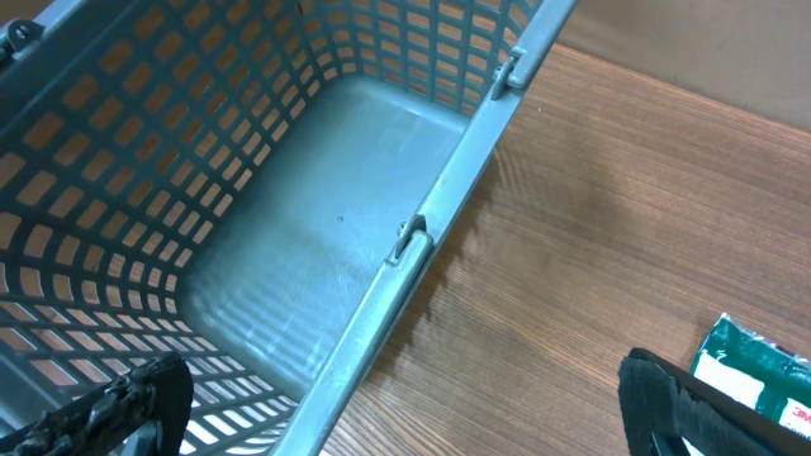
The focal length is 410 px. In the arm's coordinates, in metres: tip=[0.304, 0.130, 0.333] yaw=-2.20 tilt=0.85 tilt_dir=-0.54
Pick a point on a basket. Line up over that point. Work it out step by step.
Basket: at (249, 139)
Spot straight below the gripper: (440, 391)
Error right in the image ≈ -0.201 m
Error up in the image ≈ 0.253 m
Image right, in the arm's axes = (cos(yaw), sin(yaw)) = (cos(-2.20), sin(-2.20)) = (-0.589, -0.808)
Image up, in the arm's axes = (-sin(yaw), cos(yaw)) = (0.808, -0.589)
Move = error right × image right + error up × image up = -0.201 × (-0.589, -0.808) + 0.253 × (0.808, -0.589) = (0.323, 0.013) m
Goal = tip + move = (0.304, 0.130) + (0.323, 0.013) = (0.627, 0.143) m
Length of the move = √(0.323² + 0.013²) = 0.323 m
Already lined up (within 0.02 m)? 0.323 ≥ 0.02, so no
